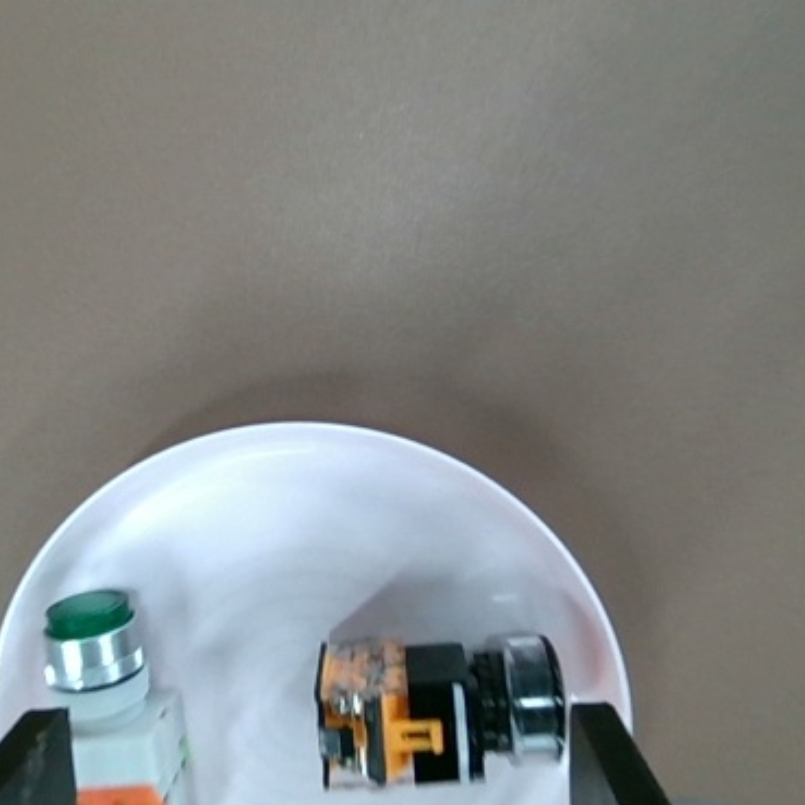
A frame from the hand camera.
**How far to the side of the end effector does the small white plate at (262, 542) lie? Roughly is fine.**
Maybe 2 cm to the left.

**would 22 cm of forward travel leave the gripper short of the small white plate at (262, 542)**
nope

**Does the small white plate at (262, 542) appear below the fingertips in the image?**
Nope.

